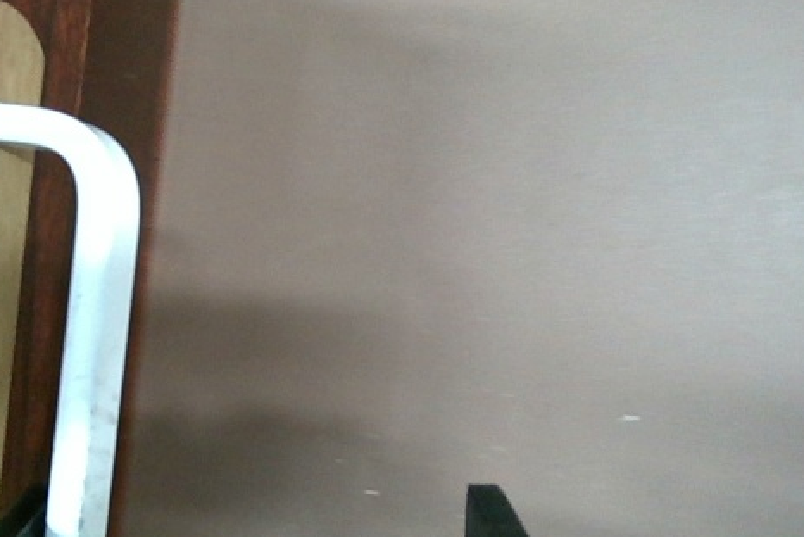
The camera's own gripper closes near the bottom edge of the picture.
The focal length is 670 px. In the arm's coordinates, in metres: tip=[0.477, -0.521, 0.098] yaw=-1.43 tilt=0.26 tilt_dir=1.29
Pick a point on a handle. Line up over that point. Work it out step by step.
Handle: at (100, 344)
Where the gripper would land: (348, 424)
Gap right in the image ≈ -0.020 m
Gap up in the image ≈ 0.047 m
Image right, in the arm's axes = (cos(yaw), sin(yaw)) = (cos(-1.43), sin(-1.43)) = (0.140, -0.990)
Image up, in the arm's axes = (-sin(yaw), cos(yaw)) = (0.990, 0.140)
Move = gap right × image right + gap up × image up = -0.020 × (0.140, -0.990) + 0.047 × (0.990, 0.140) = (0.044, 0.026) m
New position = tip + move = (0.477, -0.521) + (0.044, 0.026) = (0.521, -0.495) m
Distance to move = √(0.044² + 0.026²) = 0.051 m
Lined up to begin with (within 0.02 m)? 0.051 ≥ 0.02, so no
